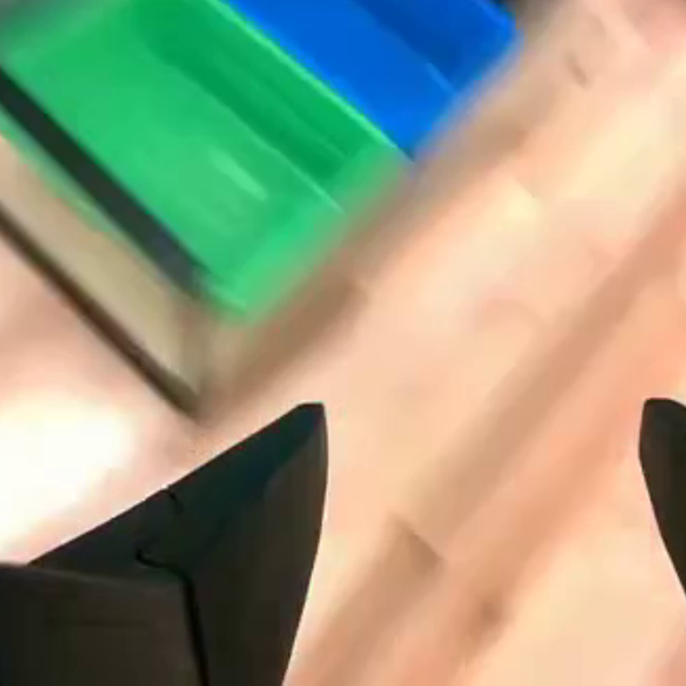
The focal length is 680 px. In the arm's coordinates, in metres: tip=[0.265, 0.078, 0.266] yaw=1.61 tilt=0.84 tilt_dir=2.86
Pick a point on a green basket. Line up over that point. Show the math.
Green basket: at (243, 152)
Going straight down, the gripper lands at: (263, 568)
Error right in the image ≈ -0.037 m
Error up in the image ≈ 0.199 m
Image right, in the arm's axes = (cos(yaw), sin(yaw)) = (cos(1.61), sin(1.61)) = (-0.039, 0.999)
Image up, in the arm's axes = (-sin(yaw), cos(yaw)) = (-0.999, -0.039)
Move = error right · image right + error up · image up = -0.037 · (-0.039, 0.999) + 0.199 · (-0.999, -0.039) = (-0.197, -0.045) m
Goal = tip + move = (0.265, 0.078) + (-0.197, -0.045) = (0.068, 0.033) m
Distance to move = √((-0.197)² + (-0.045)²) = 0.202 m
Lined up to begin with (within 0.02 m)? 0.202 ≥ 0.02, so no
